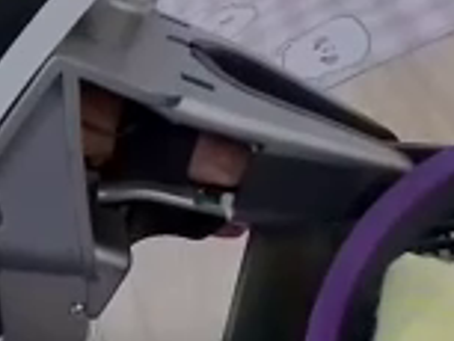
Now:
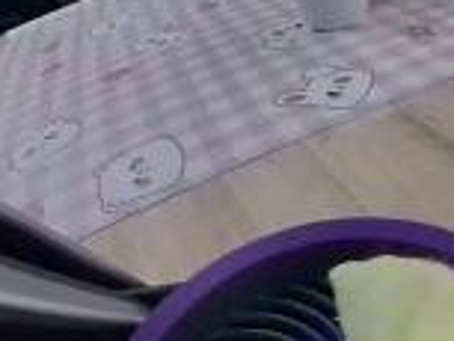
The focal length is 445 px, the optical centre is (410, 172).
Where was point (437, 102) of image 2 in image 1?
out of view
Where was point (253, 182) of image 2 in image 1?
[445, 59]
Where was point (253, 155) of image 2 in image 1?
[441, 32]
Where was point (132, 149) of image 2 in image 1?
[313, 29]
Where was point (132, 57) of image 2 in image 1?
out of view
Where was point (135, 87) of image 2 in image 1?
out of view
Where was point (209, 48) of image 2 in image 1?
out of view
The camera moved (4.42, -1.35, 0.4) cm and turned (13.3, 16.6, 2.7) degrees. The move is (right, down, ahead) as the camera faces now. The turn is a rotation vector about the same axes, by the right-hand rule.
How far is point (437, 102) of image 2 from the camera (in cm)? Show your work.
In image 1: out of view, so can't triangulate
Estimated depth ≈ 38.3 cm
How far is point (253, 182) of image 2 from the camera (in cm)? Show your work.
In image 1: (445, 59)
Lens distortion: too large to triangulate
Estimated depth ≈ 31.5 cm
